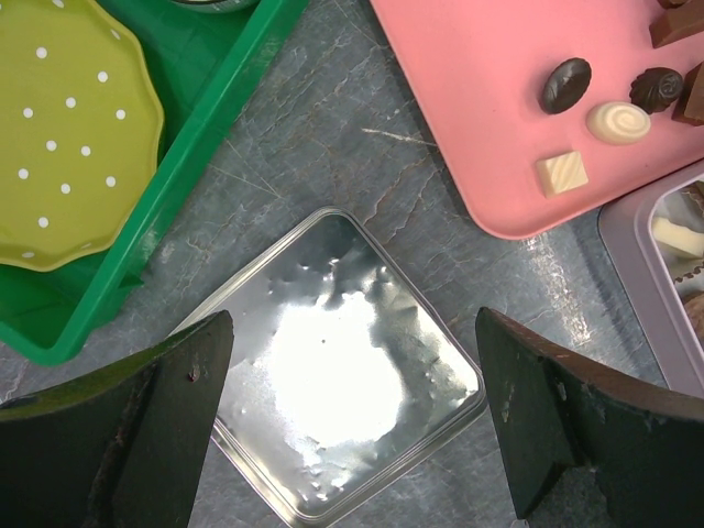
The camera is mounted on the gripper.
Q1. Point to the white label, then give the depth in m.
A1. I can't tell, because I don't see any white label.

Q2. Camera distance of the tin lid at <341, 407>? Roughly is fine.
A2. 0.32 meters

